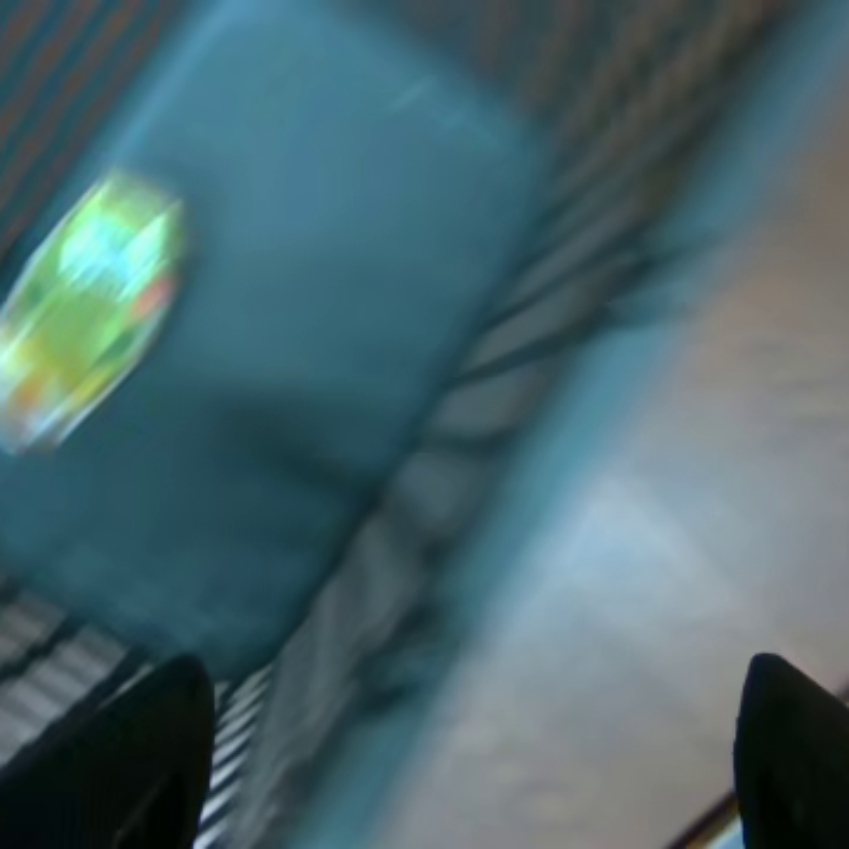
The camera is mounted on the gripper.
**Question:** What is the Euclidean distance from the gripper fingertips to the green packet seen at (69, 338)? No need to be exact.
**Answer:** 402 millimetres

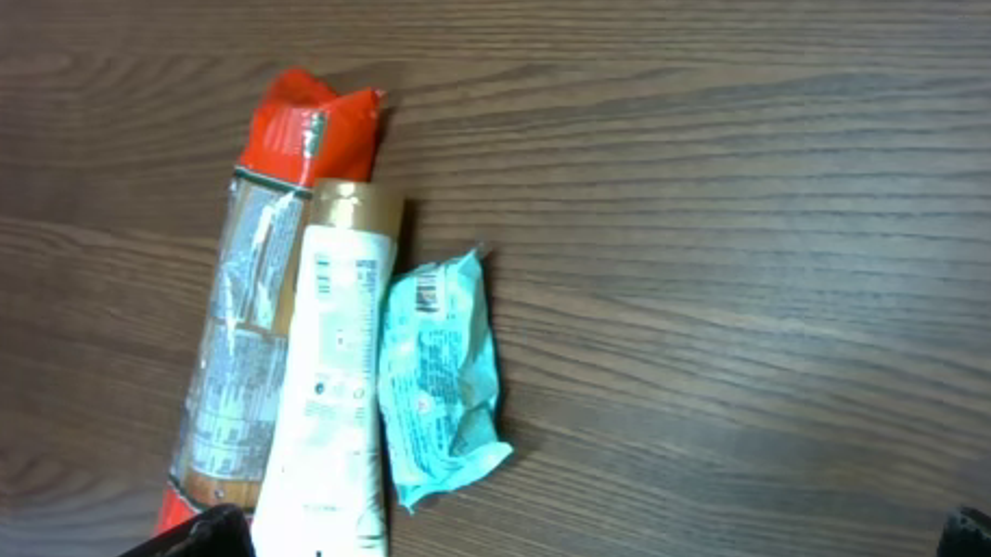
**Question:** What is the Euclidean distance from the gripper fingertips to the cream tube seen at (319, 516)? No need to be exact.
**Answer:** 325 millimetres

